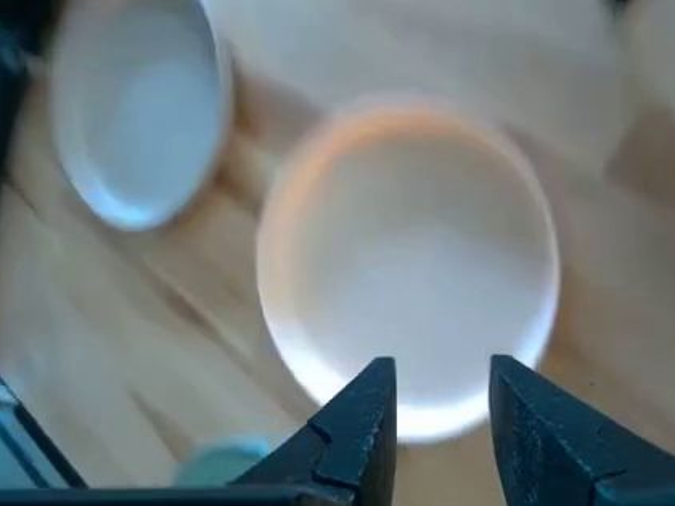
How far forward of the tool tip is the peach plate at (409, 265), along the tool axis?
0.20 m.
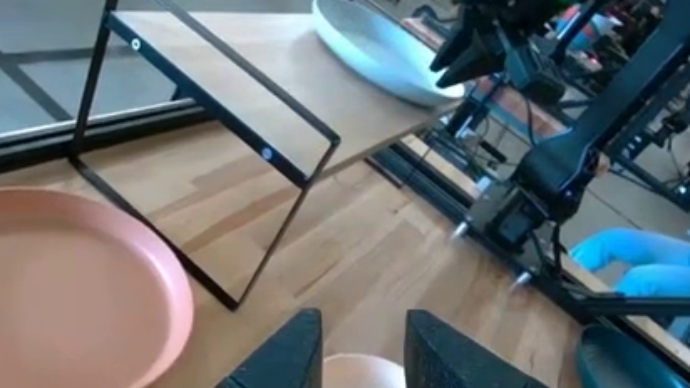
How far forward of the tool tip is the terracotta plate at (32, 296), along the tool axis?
0.23 m.
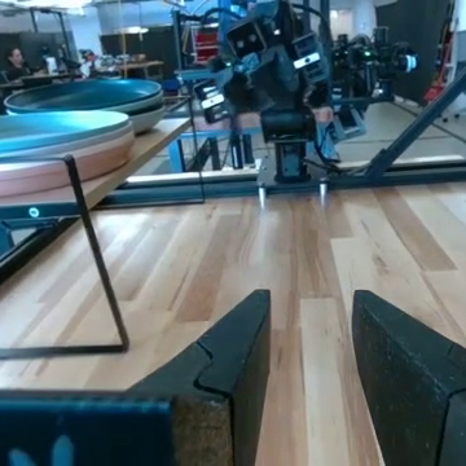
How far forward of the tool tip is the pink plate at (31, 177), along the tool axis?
0.20 m.
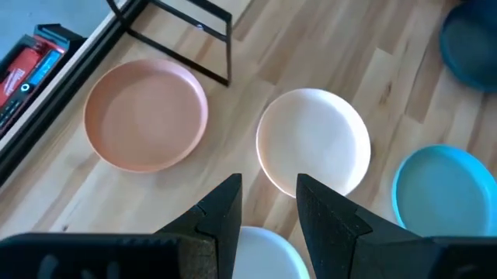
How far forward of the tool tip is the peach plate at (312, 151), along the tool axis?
0.29 m.
